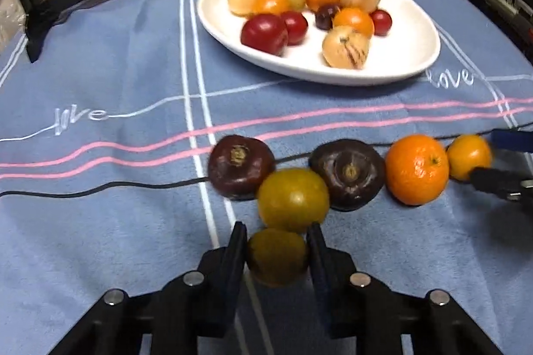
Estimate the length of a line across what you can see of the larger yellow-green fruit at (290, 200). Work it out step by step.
Actual span ≈ 3.7 cm
Endpoints: (257, 204), (329, 197)
Span in pixels = √((329 − 257)² + (204 − 197)²) = 72 px
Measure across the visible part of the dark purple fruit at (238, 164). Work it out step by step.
Actual span ≈ 4.1 cm
Endpoints: (218, 193), (257, 139)
Span in pixels = √((257 − 218)² + (193 − 139)²) = 67 px
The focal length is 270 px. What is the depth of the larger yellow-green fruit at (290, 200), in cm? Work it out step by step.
Distance from the camera = focal length × actual span ÷ span in pixels = 270 × 3.7 ÷ 72 = 13.9 cm
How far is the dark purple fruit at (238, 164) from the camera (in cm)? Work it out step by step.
Distance from the camera = focal length × actual span ÷ span in pixels = 270 × 4.1 ÷ 67 = 16.5 cm
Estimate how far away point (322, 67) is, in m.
0.17
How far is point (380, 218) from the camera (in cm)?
16.2
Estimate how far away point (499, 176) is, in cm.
12.7
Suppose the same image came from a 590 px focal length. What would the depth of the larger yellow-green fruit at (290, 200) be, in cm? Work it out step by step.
Distance from the camera = focal length × actual span ÷ span in pixels = 590 × 3.7 ÷ 72 = 30.3 cm
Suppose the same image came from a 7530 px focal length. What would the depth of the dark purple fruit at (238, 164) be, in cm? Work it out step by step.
Distance from the camera = focal length × actual span ÷ span in pixels = 7530 × 4.1 ÷ 67 = 460.8 cm
